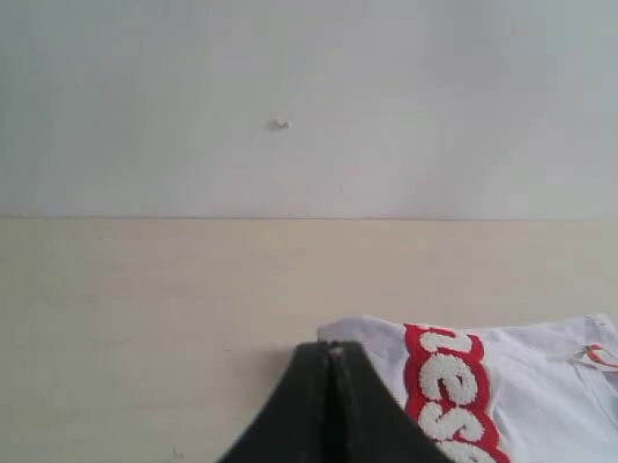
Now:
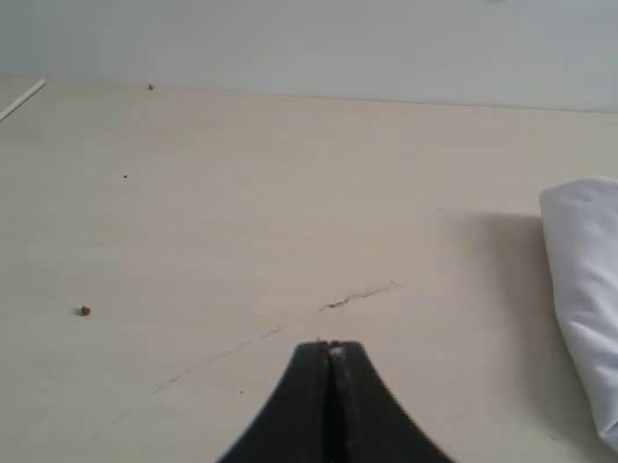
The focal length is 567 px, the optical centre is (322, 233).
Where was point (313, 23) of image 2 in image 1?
[91, 149]
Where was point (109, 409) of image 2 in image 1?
out of view
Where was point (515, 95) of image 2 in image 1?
[299, 208]
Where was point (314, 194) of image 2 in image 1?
[93, 347]
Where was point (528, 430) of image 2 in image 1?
out of view
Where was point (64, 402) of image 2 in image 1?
out of view
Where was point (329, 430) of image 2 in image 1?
on the gripper
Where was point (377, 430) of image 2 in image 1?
on the gripper
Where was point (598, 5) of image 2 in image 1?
[360, 134]
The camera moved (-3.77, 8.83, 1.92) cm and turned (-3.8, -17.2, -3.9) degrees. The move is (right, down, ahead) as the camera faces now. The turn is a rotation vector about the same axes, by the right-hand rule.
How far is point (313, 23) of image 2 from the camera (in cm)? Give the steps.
Same point in image 1: (91, 149)
Lens distortion: small
With the camera's turn undone = (91, 149) rotated by (3.8, 17.2, 3.9) degrees = (278, 108)
Parallax in y = 108 - 23 = 85 px
Pixels from centre = 108 - 233 = -125 px
Depth = (focal length * move down - pixels from centre * move ahead) / parallax = (567 * 8.83 - (-125) * 1.92) / 85 = (5006.61 - (-240)) / 85 = 5246.61 / 85 = 61.7 cm
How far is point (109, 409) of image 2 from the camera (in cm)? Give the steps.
Same point in image 1: out of view, so can't triangulate
Depth by eye ≈ 31.3 cm
